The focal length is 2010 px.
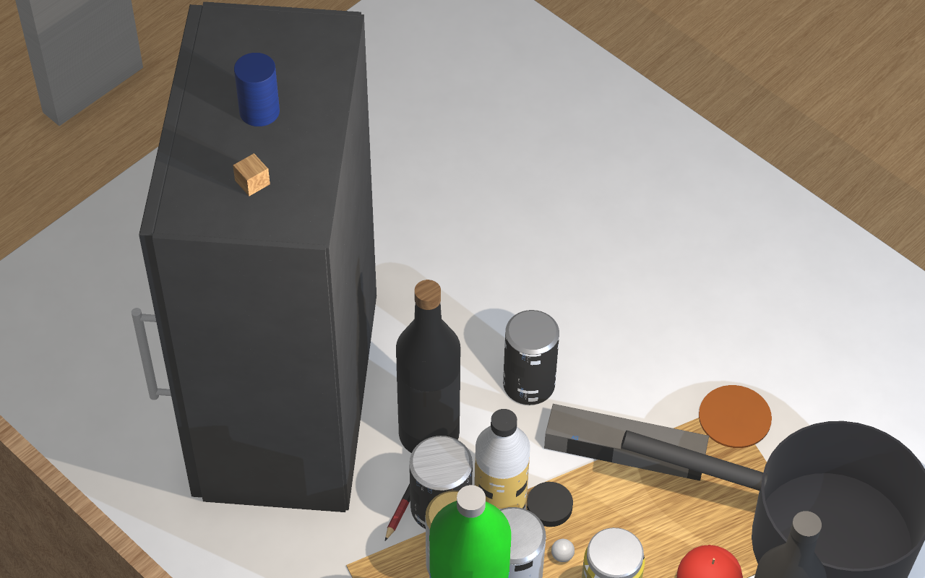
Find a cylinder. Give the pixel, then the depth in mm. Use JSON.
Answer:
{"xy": [256, 89], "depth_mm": 2056}

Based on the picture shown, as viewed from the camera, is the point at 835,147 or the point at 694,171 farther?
the point at 835,147

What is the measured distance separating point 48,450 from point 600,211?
0.795m

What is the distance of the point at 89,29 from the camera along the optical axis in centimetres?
352.9

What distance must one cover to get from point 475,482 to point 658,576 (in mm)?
245

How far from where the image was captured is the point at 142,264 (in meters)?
2.654

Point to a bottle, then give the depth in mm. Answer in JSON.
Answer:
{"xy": [470, 538], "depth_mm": 2110}

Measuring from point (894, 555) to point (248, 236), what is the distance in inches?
35.60

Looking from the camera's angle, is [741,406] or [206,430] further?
[741,406]

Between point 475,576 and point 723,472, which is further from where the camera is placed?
point 723,472

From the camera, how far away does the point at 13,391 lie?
2535mm

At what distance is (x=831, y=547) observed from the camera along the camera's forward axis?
2.406 meters

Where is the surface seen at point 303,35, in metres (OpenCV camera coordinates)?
(-0.173, -0.275, 2.180)

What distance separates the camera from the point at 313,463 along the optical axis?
2349 millimetres

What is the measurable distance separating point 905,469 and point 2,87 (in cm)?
198.2

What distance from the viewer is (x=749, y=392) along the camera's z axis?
2.535m

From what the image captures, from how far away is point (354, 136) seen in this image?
2189 mm

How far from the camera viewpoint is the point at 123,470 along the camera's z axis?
2469mm

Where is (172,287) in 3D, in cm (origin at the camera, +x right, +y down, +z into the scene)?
(-30.1, -0.1, 208.3)
